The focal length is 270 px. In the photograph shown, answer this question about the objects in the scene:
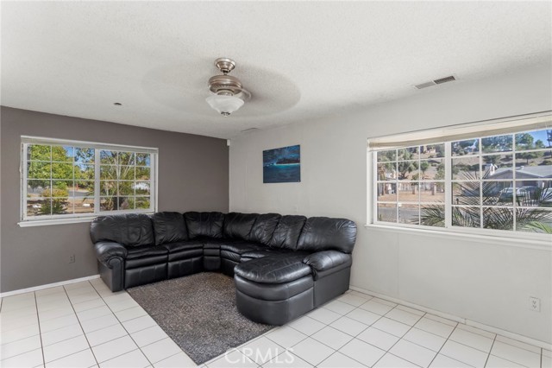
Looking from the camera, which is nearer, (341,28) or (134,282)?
(341,28)

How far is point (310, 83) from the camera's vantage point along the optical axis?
2809 millimetres

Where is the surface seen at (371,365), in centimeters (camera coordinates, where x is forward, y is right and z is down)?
(210, 76, 144)

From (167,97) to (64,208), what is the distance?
2.56 meters

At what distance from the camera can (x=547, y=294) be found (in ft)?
7.64

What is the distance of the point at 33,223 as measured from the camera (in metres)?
3.72

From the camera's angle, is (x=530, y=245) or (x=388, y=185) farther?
(x=388, y=185)

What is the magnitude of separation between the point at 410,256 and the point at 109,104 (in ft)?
14.0

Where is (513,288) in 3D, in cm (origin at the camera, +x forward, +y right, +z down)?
(250, 224, 98)

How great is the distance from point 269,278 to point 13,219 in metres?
3.65

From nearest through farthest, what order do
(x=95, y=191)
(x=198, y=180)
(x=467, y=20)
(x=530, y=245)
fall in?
(x=467, y=20) → (x=530, y=245) → (x=95, y=191) → (x=198, y=180)

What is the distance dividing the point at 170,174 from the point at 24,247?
2.29 m

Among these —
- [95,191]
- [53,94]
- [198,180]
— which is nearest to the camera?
[53,94]

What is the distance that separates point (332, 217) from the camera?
3990mm

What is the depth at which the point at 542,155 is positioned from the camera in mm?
2449

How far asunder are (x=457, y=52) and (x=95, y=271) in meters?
5.36

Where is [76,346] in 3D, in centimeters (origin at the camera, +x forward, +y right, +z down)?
(234, -176, 144)

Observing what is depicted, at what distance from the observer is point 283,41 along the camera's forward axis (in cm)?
200

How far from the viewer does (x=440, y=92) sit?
9.69ft

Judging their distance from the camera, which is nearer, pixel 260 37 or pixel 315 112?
pixel 260 37

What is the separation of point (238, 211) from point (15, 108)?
3.83m

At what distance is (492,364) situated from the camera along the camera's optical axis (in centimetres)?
212

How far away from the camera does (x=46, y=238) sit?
12.5 ft
